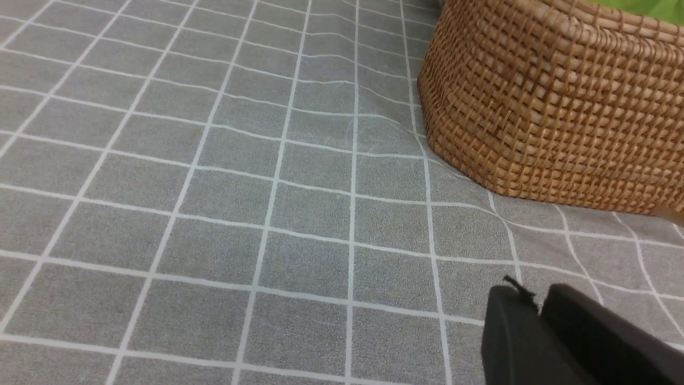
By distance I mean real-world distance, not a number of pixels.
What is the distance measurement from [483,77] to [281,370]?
0.210m

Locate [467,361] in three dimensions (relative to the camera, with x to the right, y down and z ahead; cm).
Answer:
(5.9, 7.8, 23.3)

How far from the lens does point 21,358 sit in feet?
0.620

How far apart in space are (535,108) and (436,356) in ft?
0.511

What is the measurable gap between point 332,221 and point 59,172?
14.7cm

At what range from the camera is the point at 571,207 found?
13.18 inches

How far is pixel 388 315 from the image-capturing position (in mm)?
241

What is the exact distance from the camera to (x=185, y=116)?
31.1 centimetres

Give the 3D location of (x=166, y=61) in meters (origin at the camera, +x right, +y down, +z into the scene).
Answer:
(-0.128, -0.099, 0.349)

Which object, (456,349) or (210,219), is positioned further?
(210,219)

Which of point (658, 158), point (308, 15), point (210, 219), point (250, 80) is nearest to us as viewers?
point (210, 219)

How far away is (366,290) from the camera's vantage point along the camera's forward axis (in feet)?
0.816

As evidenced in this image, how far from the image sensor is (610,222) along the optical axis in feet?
1.091

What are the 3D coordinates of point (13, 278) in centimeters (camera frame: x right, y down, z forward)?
(-14.4, 3.5, 21.1)

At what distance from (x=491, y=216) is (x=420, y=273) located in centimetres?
7.1

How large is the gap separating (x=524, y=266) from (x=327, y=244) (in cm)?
11.6

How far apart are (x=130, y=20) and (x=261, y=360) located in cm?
29.6

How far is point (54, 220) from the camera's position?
23.6 cm

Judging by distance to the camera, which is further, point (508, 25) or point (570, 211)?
point (570, 211)

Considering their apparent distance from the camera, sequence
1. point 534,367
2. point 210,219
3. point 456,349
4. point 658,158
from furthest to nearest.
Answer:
point 658,158, point 210,219, point 456,349, point 534,367

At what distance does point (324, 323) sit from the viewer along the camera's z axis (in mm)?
230

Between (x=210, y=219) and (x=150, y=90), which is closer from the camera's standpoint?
(x=210, y=219)

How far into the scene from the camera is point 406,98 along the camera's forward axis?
38.9 centimetres
